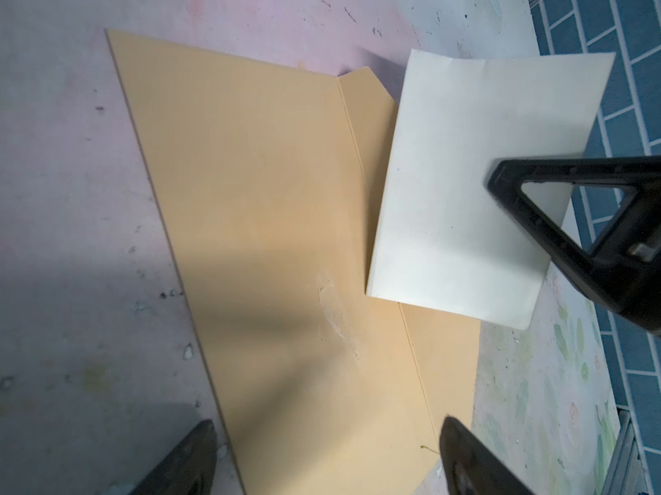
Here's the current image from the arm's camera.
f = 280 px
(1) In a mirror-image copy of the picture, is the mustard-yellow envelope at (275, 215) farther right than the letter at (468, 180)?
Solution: yes
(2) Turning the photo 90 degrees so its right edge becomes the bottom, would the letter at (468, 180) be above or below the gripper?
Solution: below
